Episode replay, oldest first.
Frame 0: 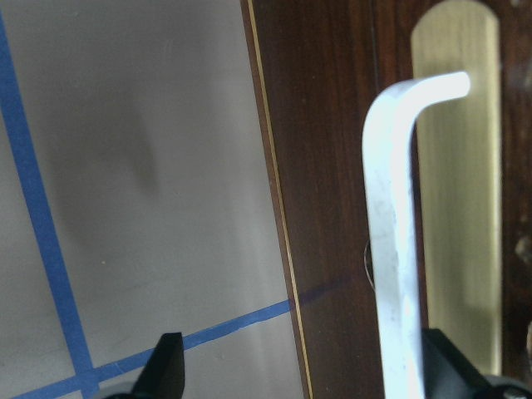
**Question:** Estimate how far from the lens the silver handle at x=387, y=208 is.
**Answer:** 0.118 m

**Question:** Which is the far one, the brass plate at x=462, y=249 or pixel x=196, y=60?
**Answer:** pixel x=196, y=60

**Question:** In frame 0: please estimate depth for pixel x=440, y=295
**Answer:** 0.148 m

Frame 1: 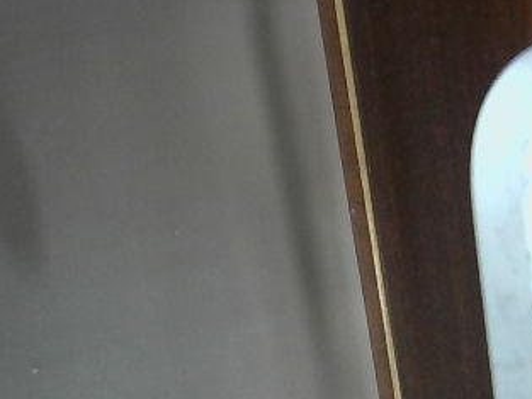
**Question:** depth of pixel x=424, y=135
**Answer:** 0.236 m

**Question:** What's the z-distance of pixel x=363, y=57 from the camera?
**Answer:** 0.256 m

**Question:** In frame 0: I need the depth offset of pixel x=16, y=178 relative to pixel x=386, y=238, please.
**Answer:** 0.092 m

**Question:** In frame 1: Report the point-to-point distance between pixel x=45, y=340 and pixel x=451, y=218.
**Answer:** 0.131 m

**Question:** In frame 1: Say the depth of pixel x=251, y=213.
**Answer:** 0.272 m

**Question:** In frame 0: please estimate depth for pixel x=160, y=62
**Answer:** 0.235 m

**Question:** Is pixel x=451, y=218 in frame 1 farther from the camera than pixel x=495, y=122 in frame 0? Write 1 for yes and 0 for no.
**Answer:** 1

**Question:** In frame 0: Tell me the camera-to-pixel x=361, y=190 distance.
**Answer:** 0.189 m

